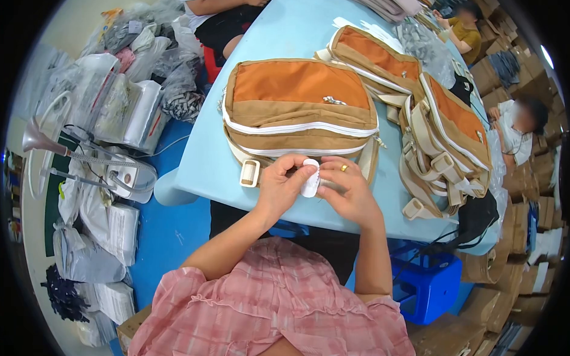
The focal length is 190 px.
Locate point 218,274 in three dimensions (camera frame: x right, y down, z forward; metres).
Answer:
(-0.111, 0.160, 0.265)

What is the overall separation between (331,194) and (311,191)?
0.037m

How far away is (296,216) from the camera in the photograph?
0.330 m

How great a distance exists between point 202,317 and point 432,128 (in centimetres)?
46.5

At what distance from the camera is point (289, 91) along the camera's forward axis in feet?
1.059

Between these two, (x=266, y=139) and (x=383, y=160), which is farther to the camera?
(x=383, y=160)

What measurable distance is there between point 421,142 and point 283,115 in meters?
0.250

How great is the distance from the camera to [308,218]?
0.330m

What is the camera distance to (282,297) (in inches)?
8.67

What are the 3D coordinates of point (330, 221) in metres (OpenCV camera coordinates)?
(0.084, 0.081, 0.331)

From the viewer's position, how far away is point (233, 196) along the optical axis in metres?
0.323

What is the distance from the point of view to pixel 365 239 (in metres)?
0.269

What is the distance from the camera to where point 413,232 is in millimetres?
339

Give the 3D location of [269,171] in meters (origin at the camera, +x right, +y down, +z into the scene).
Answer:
(-0.022, -0.009, 0.263)

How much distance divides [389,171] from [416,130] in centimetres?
11.9

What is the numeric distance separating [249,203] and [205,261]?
0.421 feet

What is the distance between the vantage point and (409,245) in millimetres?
949

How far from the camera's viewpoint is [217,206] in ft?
1.951

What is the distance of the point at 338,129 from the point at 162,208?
3.674ft
